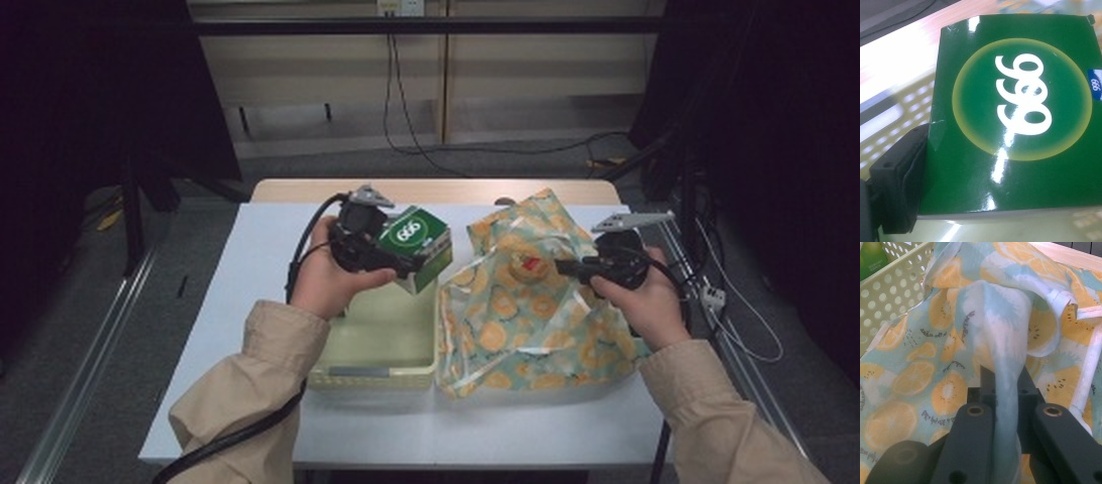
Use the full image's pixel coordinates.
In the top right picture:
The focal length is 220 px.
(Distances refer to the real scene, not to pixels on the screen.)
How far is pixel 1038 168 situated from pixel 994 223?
18.1cm

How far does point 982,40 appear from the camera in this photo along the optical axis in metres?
0.088

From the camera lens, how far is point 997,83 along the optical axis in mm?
80

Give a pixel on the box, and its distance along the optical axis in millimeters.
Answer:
(1026, 116), 75 millimeters

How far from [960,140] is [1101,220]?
6.27 inches

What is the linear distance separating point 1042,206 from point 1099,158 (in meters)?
0.024

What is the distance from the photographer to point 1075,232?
21.4cm

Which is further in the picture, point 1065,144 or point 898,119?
point 898,119

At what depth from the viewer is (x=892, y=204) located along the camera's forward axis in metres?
0.063

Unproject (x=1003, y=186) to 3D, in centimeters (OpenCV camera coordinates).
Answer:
(0.7, 2.0, 6.8)

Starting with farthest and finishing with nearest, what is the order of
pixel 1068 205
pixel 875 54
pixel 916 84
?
pixel 875 54
pixel 916 84
pixel 1068 205

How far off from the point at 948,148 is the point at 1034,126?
1.18 inches

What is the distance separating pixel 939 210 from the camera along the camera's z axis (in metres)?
0.067

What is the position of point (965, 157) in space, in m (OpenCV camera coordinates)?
(-0.005, 0.012, 0.072)

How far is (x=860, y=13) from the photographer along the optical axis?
4.906 feet

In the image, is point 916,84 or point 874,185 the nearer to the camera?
point 874,185

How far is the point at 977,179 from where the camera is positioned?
69 mm

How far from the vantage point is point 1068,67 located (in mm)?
80
